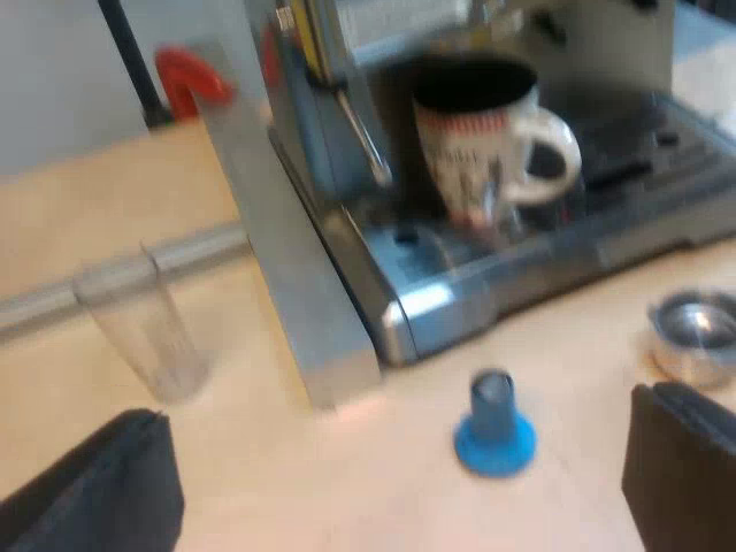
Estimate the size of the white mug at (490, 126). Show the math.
Actual size: about 11.2 cm
Edges: (462, 58), (522, 203)
Size in pixels = sqrt((522 - 462)^2 + (203 - 58)^2) = 157 px
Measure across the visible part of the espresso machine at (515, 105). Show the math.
Actual size: about 32.2 cm
Edges: (298, 194), (672, 42)
Size in pixels = sqrt((672 - 298)^2 + (194 - 42)^2) = 404 px
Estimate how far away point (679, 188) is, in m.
0.504
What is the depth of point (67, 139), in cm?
116.3
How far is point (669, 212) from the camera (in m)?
0.493
